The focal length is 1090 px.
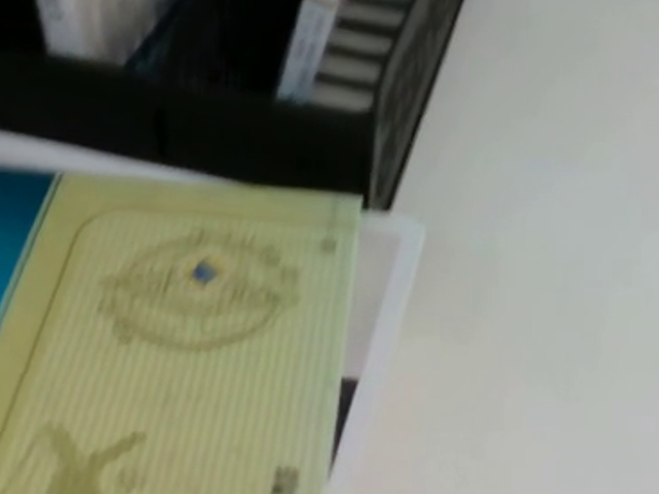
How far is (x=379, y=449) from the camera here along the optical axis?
41.4cm

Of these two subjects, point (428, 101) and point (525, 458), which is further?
point (428, 101)

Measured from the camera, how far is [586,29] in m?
0.605

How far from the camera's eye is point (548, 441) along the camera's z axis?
16.48 inches

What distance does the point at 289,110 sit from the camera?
414 millimetres

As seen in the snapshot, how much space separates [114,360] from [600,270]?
0.753ft

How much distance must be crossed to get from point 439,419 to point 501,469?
0.106 ft

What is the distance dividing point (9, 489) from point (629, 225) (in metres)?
0.304

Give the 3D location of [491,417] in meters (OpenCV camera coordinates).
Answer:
(0.064, 0.068, 0.426)

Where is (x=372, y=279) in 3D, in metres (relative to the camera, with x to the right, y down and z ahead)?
(0.016, 0.012, 0.417)

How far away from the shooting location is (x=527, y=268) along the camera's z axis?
0.482m

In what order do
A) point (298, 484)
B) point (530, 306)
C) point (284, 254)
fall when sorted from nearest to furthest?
point (298, 484)
point (284, 254)
point (530, 306)

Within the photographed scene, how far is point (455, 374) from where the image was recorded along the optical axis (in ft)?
1.443

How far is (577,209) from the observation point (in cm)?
50.8

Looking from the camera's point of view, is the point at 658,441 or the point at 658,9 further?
the point at 658,9

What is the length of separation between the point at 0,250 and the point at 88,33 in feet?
0.332

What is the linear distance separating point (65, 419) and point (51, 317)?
43 mm

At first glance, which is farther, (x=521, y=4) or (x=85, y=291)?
(x=521, y=4)

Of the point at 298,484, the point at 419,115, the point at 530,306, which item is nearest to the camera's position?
the point at 298,484

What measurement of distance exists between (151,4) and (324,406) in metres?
0.221

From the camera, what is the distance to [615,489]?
404mm

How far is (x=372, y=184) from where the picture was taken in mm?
430

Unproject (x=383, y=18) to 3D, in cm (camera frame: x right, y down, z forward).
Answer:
(3.0, -12.5, 60.7)
